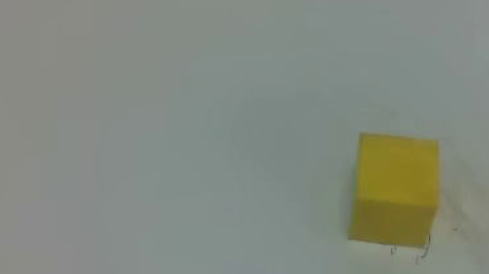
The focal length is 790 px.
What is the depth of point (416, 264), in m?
0.400
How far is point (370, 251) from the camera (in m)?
0.405
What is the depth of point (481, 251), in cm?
40.5
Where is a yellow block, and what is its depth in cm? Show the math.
Location: (398, 187)
Edge pixels: (355, 186), (438, 195)
Size in the image = √((438 - 355)² + (195 - 186)²) = 83 px
True size ≈ 3.8 cm
Distance = focal length × true size / size in the image = 790 × 3.8 / 83 = 36.2 cm
